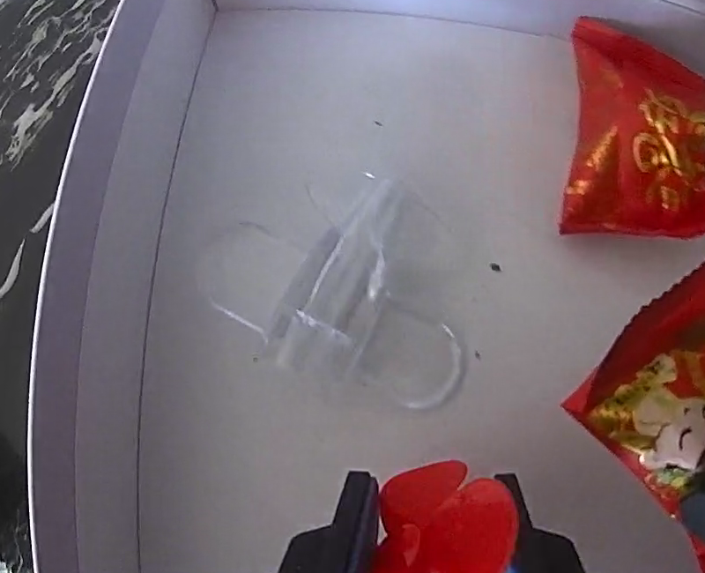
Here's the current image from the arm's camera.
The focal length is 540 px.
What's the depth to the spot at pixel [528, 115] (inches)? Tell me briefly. That's 6.2 inches.
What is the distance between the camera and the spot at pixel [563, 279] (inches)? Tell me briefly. Looks like 5.8 inches.
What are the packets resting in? They are resting in a shallow white box.
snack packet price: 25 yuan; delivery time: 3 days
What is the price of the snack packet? The snack packet costs 25 yuan.
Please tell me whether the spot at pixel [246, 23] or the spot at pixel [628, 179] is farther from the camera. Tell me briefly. The more distant is the spot at pixel [246, 23].
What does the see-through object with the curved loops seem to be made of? It seems to be made of clear plastic.
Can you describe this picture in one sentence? A gripper with dark jaws and something red between them is over a white box that holds a clear object with curved loops and two shiny red and gold packets.
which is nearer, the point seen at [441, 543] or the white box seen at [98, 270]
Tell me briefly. The point seen at [441, 543] is in front.
